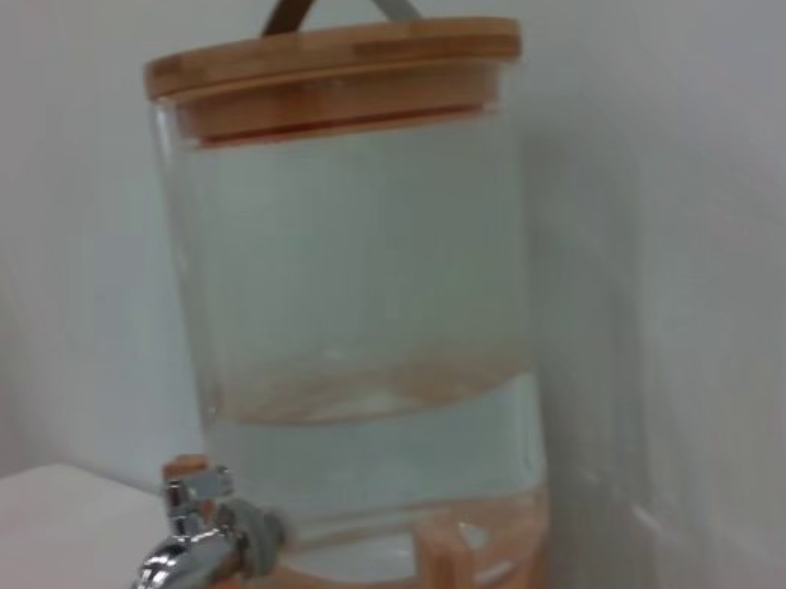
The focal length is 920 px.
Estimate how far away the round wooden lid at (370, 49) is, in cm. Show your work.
Real size ≈ 14.4 cm
Edges: (146, 76), (520, 32)
Size in pixels = √((520 - 146)² + (76 - 32)²) = 377 px
Distance from the camera = focal length × real size / size in pixels = 920 × 14.4 / 377 = 35.1 cm
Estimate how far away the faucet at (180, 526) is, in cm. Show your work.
Real size ≈ 4.1 cm
Edges: (162, 492), (210, 585)
Size in pixels = √((210 - 162)² + (585 - 492)²) = 105 px
Distance from the camera = focal length × real size / size in pixels = 920 × 4.1 / 105 = 35.9 cm
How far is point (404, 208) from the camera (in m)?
0.35
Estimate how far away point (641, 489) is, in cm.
47.3
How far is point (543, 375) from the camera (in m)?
0.50
